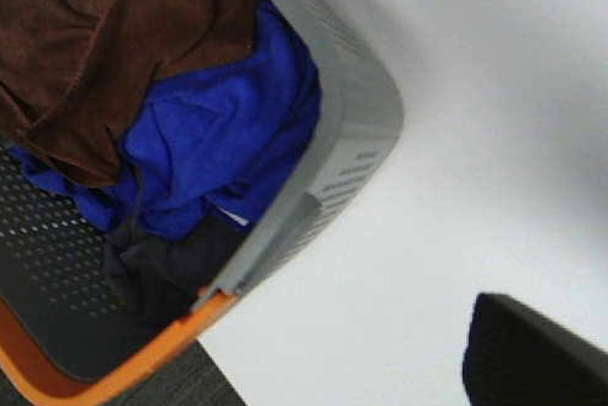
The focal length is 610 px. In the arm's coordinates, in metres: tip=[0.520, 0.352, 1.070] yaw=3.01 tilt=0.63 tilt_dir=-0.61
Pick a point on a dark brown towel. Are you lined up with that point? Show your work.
Dark brown towel: at (67, 33)
Going straight down, the gripper lands at: (489, 192)
Error right in the image ≈ -0.270 m
Error up in the image ≈ 0.105 m
Image right, in the arm's axes = (cos(yaw), sin(yaw)) = (cos(3.01), sin(3.01)) = (-0.991, 0.131)
Image up, in the arm's axes = (-sin(yaw), cos(yaw)) = (-0.131, -0.991)
Move = error right × image right + error up × image up = -0.270 × (-0.991, 0.131) + 0.105 × (-0.131, -0.991) = (0.254, -0.139) m
Target = tip + move = (0.520, 0.352) + (0.254, -0.139) = (0.774, 0.213) m
Length of the move = √(0.254² + (-0.139)²) = 0.290 m
Lined up (within 0.02 m)? 0.290 ≥ 0.02, so no
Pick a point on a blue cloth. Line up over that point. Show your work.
Blue cloth: at (226, 146)
Going straight down, the gripper lands at: (489, 192)
Error right in the image ≈ -0.146 m
Error up in the image ≈ 0.028 m
Image right, in the arm's axes = (cos(yaw), sin(yaw)) = (cos(3.01), sin(3.01)) = (-0.991, 0.131)
Image up, in the arm's axes = (-sin(yaw), cos(yaw)) = (-0.131, -0.991)
Move = error right × image right + error up × image up = -0.146 × (-0.991, 0.131) + 0.028 × (-0.131, -0.991) = (0.141, -0.047) m
Target = tip + move = (0.520, 0.352) + (0.141, -0.047) = (0.661, 0.305) m
Length of the move = √(0.141² + (-0.047)²) = 0.149 m
Lined up to begin with (within 0.02 m)? 0.149 ≥ 0.02, so no
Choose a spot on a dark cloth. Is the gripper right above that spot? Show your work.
Dark cloth: at (165, 268)
Going straight down, the gripper lands at: (489, 192)
Error right in the image ≈ -0.197 m
Error up in the image ≈ -0.060 m
Image right, in the arm's axes = (cos(yaw), sin(yaw)) = (cos(3.01), sin(3.01)) = (-0.991, 0.131)
Image up, in the arm's axes = (-sin(yaw), cos(yaw)) = (-0.131, -0.991)
Move = error right × image right + error up × image up = -0.197 × (-0.991, 0.131) + (-0.060) × (-0.131, -0.991) = (0.203, 0.034) m
Target = tip + move = (0.520, 0.352) + (0.203, 0.034) = (0.723, 0.386) m
Length of the move = √(0.203² + 0.034²) = 0.206 m
Lined up (within 0.02 m)? 0.206 ≥ 0.02, so no
